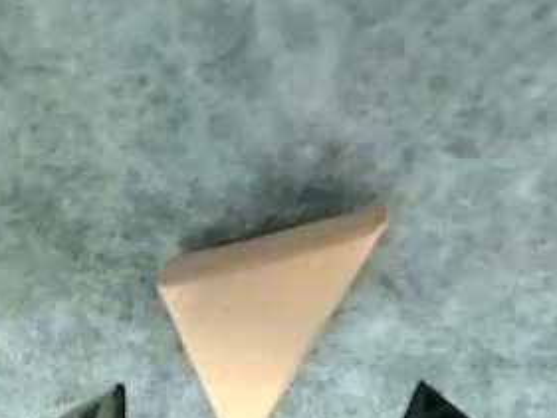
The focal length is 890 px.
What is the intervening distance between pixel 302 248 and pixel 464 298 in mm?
30

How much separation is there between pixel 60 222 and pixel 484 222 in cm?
6.8

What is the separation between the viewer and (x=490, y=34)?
0.131 meters

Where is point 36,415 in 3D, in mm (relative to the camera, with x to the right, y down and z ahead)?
(-44, 38, 160)

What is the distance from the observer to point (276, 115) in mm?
137

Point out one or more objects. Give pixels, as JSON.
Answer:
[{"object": "tan triangle", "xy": [268, 310]}]

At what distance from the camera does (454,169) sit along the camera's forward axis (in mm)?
138

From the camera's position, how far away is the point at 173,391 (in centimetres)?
15.6

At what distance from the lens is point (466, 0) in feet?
0.425

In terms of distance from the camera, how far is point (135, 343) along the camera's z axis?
153 millimetres

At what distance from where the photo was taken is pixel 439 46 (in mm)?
132

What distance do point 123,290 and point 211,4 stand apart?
0.163ft

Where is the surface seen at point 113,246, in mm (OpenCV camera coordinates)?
(-27, 6, 147)

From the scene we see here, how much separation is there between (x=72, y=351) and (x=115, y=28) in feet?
0.188

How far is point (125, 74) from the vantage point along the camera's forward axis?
0.447ft
